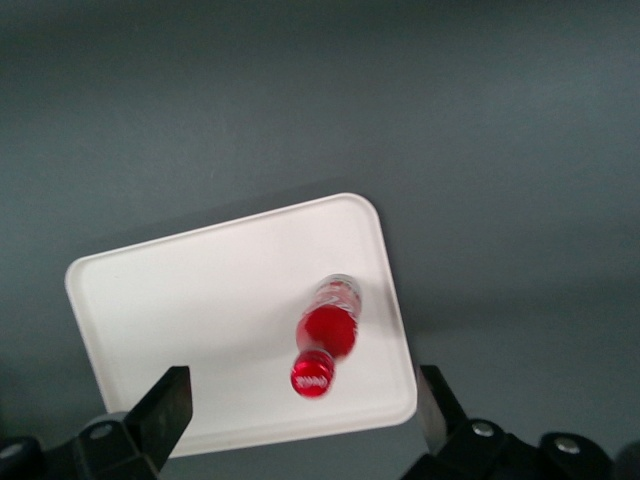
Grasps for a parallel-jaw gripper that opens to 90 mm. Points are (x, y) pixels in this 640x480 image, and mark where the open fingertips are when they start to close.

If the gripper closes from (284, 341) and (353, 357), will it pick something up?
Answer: Yes

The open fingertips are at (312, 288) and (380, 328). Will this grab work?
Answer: No

